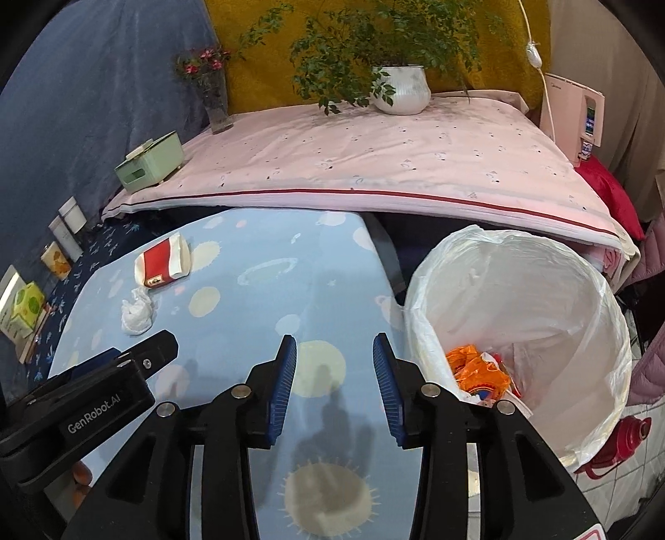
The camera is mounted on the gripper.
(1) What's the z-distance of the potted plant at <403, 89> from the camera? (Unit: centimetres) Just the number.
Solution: 48.2
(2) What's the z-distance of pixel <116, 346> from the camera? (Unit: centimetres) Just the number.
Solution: 25.4
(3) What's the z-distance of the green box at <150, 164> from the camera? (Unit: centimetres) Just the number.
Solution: 48.9
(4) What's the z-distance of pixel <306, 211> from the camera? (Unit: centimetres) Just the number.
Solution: 35.8
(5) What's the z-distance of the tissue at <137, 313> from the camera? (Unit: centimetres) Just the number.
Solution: 25.1
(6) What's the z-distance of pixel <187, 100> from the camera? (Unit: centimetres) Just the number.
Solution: 80.9
